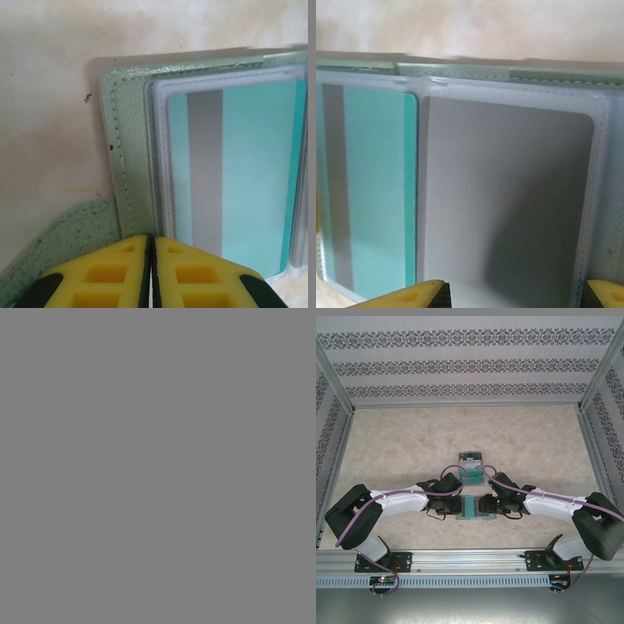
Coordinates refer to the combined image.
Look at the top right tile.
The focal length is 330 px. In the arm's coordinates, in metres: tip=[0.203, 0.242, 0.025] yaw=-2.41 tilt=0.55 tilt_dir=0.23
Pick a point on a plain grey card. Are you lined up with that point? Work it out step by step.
Plain grey card: at (505, 200)
Spot straight below the gripper: (528, 282)
Error right in the picture ≈ -0.007 m
Error up in the picture ≈ 0.025 m
Picture right, in the arm's axes = (cos(yaw), sin(yaw)) = (cos(-2.41), sin(-2.41)) = (-0.744, -0.668)
Picture up, in the arm's axes = (-sin(yaw), cos(yaw)) = (0.668, -0.744)
Move = error right × picture right + error up × picture up = -0.007 × (-0.744, -0.668) + 0.025 × (0.668, -0.744) = (0.022, -0.014) m
New position = tip + move = (0.203, 0.242) + (0.022, -0.014) = (0.225, 0.228) m
Distance to move = √(0.022² + (-0.014)²) = 0.026 m
Lined up (within 0.02 m)? 0.026 ≥ 0.02, so no
